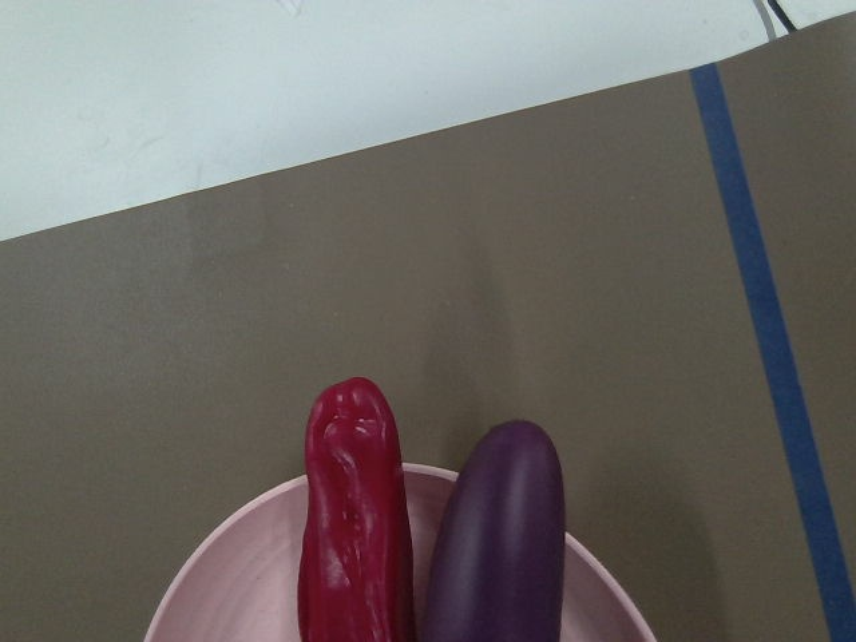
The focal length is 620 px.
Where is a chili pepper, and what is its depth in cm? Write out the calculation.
Location: (355, 585)
Edges: (308, 510), (405, 510)
Span in pixels = 405 - 308 = 97 px
True span ~ 3.2 cm
Depth = focal length * true span / span in pixels = 620 * 3.2 / 97 = 20.5 cm
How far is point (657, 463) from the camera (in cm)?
23.1
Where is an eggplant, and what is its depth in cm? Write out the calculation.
Location: (498, 562)
Edges: (441, 530), (564, 535)
Span in pixels = sqrt((564 - 441)**2 + (535 - 530)**2) = 123 px
True span ~ 3.7 cm
Depth = focal length * true span / span in pixels = 620 * 3.7 / 123 = 18.7 cm
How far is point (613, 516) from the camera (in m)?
0.23
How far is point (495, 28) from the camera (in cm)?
37.8
